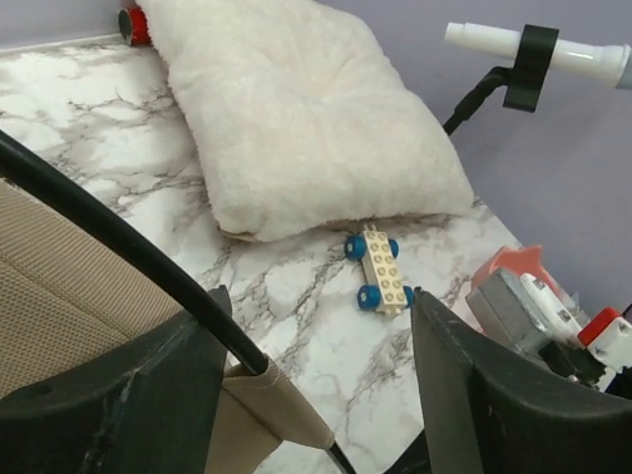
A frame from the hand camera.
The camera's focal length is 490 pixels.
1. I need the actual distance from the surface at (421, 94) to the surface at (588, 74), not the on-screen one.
30.0 centimetres
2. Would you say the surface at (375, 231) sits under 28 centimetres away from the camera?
No
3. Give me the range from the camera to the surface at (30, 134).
49.2 centimetres
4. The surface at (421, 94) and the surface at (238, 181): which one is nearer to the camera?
The surface at (238, 181)
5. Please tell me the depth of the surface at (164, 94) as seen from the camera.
59.8 centimetres
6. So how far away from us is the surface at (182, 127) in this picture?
58.1 centimetres
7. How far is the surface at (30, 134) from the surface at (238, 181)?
21.8 centimetres
